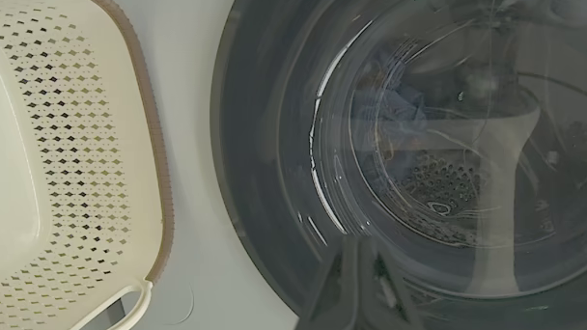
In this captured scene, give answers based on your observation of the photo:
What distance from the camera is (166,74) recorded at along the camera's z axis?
0.438 m

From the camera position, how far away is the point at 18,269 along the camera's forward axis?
1.385ft

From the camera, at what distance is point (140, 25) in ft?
1.377

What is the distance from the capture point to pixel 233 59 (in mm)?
371

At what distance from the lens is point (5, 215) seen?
1.515 feet

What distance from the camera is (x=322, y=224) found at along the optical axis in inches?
17.09

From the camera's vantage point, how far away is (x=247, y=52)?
1.210ft
